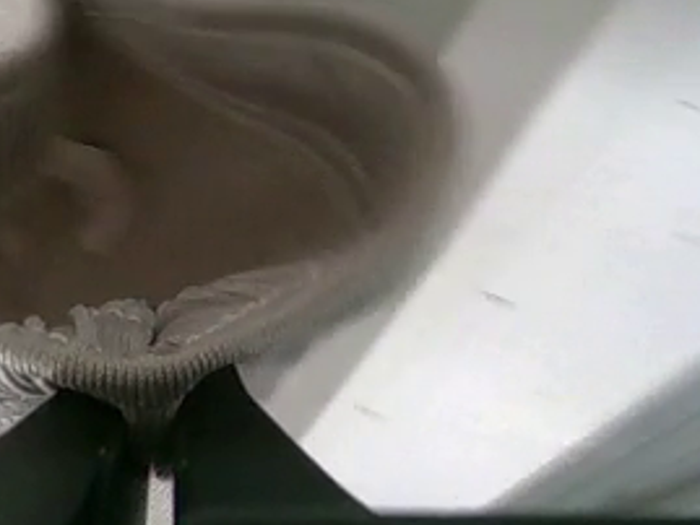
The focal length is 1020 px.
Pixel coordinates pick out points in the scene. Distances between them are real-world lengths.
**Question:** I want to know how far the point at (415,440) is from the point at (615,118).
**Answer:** 17.3 cm

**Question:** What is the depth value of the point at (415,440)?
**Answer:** 34.5 cm

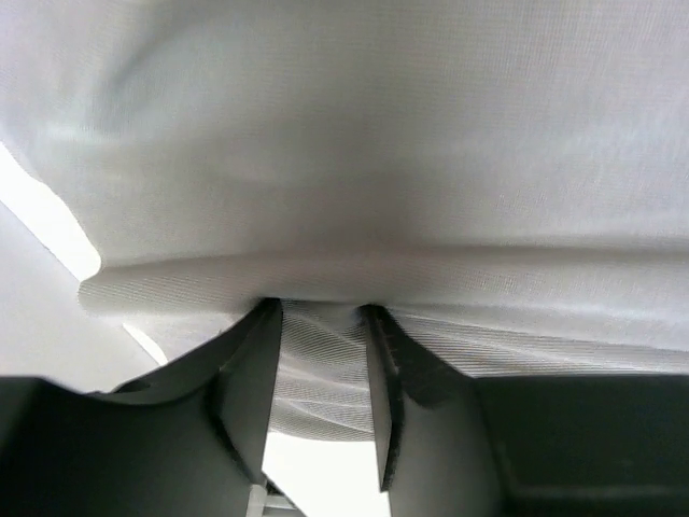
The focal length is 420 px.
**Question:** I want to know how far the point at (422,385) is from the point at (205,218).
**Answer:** 8.4 cm

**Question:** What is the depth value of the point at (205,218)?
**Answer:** 12.8 cm

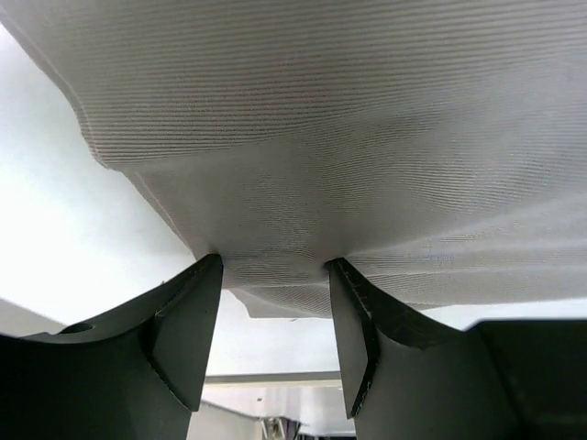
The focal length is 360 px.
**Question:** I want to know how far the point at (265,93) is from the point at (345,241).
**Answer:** 6.6 cm

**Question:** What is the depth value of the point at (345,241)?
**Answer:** 13.4 cm

